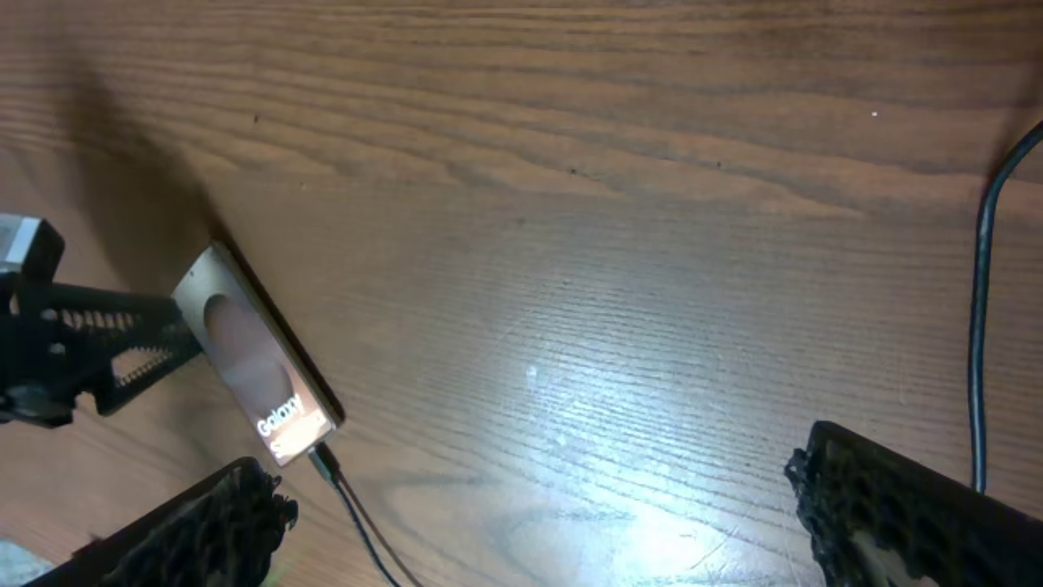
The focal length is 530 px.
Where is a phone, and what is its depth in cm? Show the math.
Location: (287, 406)
Edges: (191, 268), (314, 443)
Size in the image = √((314 - 191)² + (443 - 268)²) = 214 px
Real size ≈ 15.7 cm
Depth = focal length × real size / size in the image = 530 × 15.7 / 214 = 38.9 cm
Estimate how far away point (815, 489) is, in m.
0.089
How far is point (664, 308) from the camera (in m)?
0.275
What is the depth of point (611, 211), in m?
0.276
